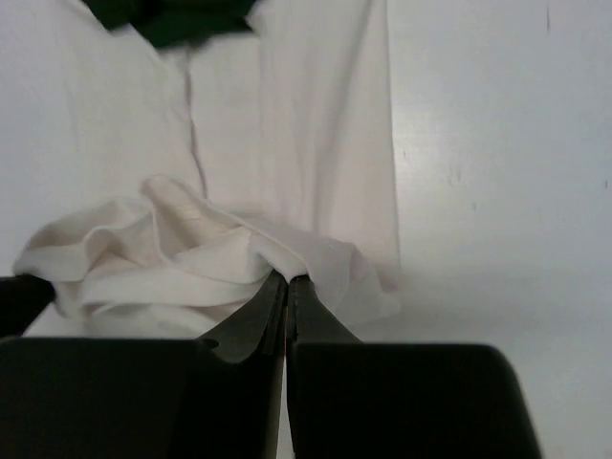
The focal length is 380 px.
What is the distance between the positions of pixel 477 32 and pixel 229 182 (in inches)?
7.86

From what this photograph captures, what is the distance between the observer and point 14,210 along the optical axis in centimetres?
31.9

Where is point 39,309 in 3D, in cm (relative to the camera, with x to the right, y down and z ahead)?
(-15.0, 4.2, 20.8)

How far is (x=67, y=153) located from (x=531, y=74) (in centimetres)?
35.3

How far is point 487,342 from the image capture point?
26.6 centimetres

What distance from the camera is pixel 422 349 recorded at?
34mm

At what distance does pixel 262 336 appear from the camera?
81 mm

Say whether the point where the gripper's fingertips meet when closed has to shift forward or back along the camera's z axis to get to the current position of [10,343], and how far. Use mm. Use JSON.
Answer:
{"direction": "back", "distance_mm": 115}

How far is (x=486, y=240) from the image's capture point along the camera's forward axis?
25.2 cm

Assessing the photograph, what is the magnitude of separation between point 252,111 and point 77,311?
177mm

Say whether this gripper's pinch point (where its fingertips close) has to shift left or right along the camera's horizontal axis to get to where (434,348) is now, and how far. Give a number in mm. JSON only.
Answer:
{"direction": "right", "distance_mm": 18}

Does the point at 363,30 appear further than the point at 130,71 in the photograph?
No

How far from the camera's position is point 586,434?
0.25m

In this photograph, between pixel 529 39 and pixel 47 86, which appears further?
pixel 47 86

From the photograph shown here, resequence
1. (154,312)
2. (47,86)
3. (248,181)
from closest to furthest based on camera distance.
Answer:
(154,312)
(248,181)
(47,86)

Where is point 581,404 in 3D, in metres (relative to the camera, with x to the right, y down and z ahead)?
(0.183, 0.112, 0.247)

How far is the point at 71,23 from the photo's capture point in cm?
30.1

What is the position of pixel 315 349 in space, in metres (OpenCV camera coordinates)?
(0.001, 0.010, 0.034)

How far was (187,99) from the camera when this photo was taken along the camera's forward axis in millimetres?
286

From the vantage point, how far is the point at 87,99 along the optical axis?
0.30m

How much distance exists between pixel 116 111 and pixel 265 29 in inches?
5.31

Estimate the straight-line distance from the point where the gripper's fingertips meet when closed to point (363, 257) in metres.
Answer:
0.10

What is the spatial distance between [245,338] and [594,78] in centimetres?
27.9

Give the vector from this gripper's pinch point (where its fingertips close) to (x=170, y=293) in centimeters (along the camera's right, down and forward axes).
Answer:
(-7.5, 1.8, 7.3)

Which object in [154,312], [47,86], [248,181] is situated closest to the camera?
[154,312]

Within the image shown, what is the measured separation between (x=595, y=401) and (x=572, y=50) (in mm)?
229
